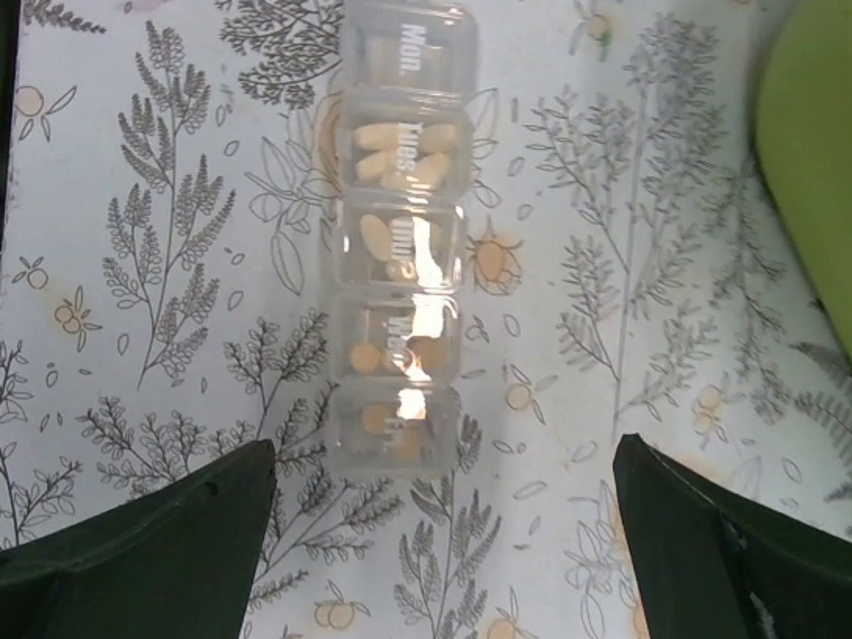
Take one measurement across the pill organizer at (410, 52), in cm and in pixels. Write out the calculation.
Real size ≈ 4.3 cm
Opposite edges: (336, 235), (464, 242)
Size in the image = √((464 − 336)² + (242 − 235)²) = 128 px
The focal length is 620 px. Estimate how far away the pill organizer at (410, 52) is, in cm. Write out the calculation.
Distance from the camera = focal length × real size / size in the image = 620 × 4.3 / 128 = 20.8 cm
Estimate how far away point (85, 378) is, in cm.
19.1
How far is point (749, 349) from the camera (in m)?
0.236
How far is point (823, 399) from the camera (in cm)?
24.5
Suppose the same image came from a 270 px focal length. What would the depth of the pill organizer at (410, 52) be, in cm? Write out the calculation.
Distance from the camera = focal length × real size / size in the image = 270 × 4.3 / 128 = 9.1 cm
